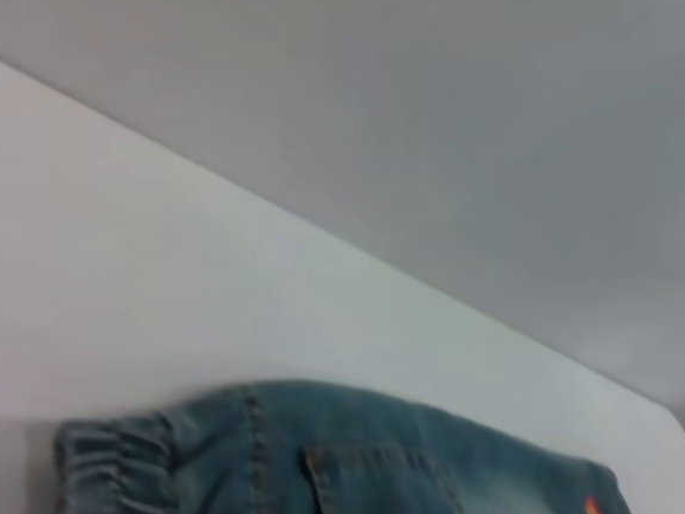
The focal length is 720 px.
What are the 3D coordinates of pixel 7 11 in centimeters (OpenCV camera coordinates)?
(-15.1, -11.1, 32.8)

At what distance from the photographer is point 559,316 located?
640 millimetres

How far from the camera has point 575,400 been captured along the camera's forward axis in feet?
2.167

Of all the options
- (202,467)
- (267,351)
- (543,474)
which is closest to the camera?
(202,467)

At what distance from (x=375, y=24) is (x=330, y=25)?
0.074 feet

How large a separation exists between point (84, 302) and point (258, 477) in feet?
0.333

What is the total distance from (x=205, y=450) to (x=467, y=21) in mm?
243

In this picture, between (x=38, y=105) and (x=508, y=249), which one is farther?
(x=508, y=249)

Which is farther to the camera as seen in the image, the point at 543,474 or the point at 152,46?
the point at 543,474

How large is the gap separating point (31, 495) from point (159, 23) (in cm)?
21.7

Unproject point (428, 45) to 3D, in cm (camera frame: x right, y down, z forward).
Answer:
(4.5, -11.0, 37.5)

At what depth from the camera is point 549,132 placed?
0.442 meters

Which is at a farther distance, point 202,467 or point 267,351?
point 267,351

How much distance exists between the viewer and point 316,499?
0.315 m

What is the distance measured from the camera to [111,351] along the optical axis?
0.970 ft

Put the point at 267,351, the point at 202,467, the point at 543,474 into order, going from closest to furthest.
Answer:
the point at 202,467 → the point at 267,351 → the point at 543,474

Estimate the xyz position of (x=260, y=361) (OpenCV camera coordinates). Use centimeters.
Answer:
(-4.1, 5.3, 36.2)

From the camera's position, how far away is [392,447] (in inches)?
14.76

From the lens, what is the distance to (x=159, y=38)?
0.351 m

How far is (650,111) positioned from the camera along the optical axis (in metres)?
0.443

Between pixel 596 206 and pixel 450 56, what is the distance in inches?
7.59

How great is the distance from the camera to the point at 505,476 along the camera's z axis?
46.7 centimetres

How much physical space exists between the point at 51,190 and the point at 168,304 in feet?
0.237
